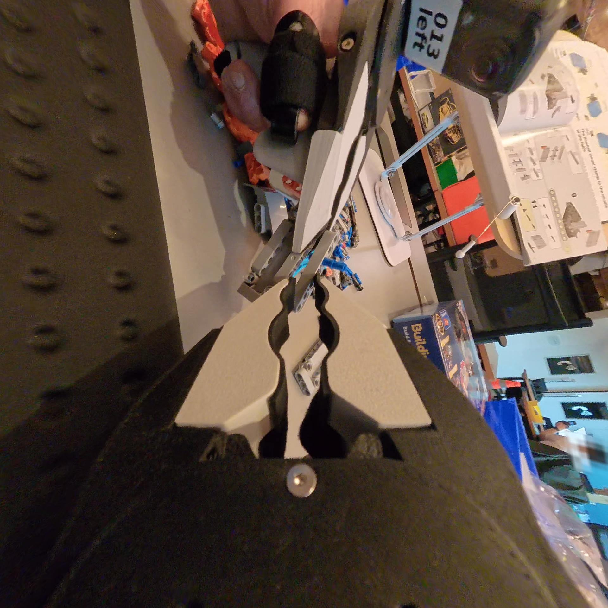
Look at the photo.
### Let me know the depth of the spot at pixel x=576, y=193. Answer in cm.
35 centimetres

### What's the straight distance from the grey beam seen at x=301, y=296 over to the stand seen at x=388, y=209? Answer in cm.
39 centimetres

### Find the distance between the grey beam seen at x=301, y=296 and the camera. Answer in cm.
14 centimetres

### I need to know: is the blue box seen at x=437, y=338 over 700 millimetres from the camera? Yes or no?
no

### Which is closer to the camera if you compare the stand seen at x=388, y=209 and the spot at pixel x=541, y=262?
the spot at pixel x=541, y=262

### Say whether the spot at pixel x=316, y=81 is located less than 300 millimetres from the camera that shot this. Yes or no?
yes

